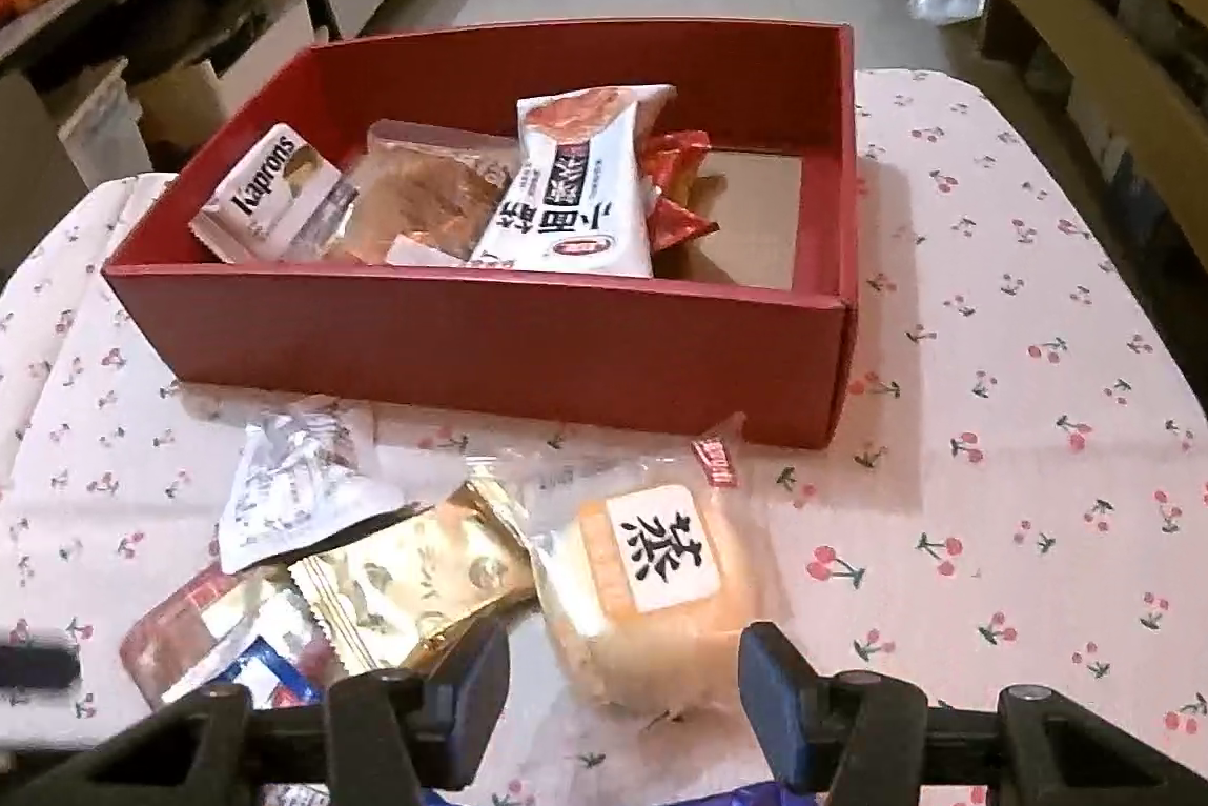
Looking at the red box near 510,347 and the wrapped bun, which would measure shorter in length if you took a ruler to it?
A: the wrapped bun
B: the red box
Answer: A: the wrapped bun
Which way must the white packet near 300,484 move to be centred horizontally in the photo, right or left?
A: left
B: right
Answer: B: right
Down or up: in the picture, where is the gold packet near 415,579 compared with the red box near 510,347?
A: up
B: down
Answer: B: down
In the wrist camera image, which vertical direction is the white packet near 300,484 from the red box near 510,347? Pick down or up.
A: down
B: up
Answer: A: down
In the camera view, which way is the white packet near 300,484 from the wrapped bun: left or right?
A: left
B: right
Answer: A: left
For the gold packet near 415,579 to end up horizontally centred in the image, which way sideways does it need to move?
A: right
B: left
Answer: A: right
In the wrist camera image, does the white packet near 300,484 need to be moved right or left to be at the red box near 510,347?
A: left
B: right
Answer: B: right
